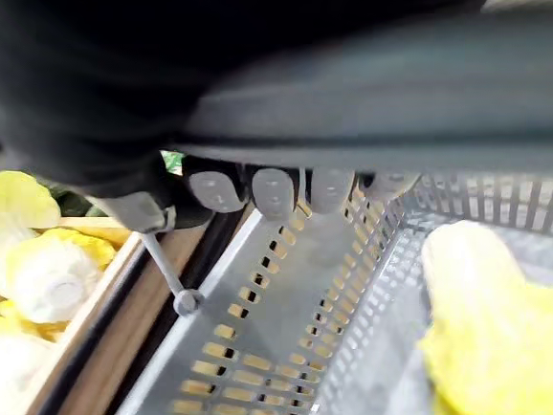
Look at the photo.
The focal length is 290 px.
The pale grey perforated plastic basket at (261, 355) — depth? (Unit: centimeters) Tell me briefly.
Approximately 18.1 cm.
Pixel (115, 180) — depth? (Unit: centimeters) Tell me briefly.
Approximately 7.0 cm.
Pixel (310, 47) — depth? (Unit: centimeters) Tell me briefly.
Approximately 5.3 cm.
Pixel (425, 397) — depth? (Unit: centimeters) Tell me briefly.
Approximately 20.4 cm.
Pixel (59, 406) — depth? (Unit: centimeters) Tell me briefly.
Approximately 17.5 cm.
